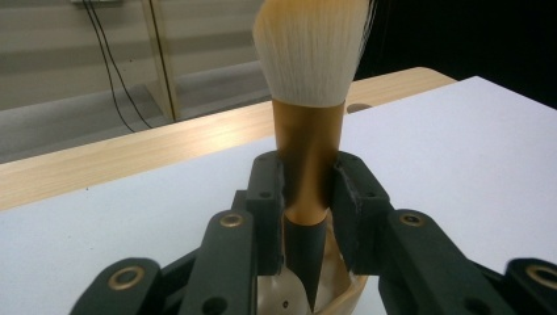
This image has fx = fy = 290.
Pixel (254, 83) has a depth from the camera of 177.8 centimeters.
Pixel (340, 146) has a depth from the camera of 31.8 centimeters.
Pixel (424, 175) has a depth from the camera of 29.1 centimeters.
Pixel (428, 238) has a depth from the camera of 6.1 centimeters.
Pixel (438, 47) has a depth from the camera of 108.8 centimeters.
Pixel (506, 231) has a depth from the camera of 24.3 centimeters.
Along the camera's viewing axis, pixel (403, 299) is 6.2 centimeters out.
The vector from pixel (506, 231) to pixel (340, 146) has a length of 16.6 centimeters.
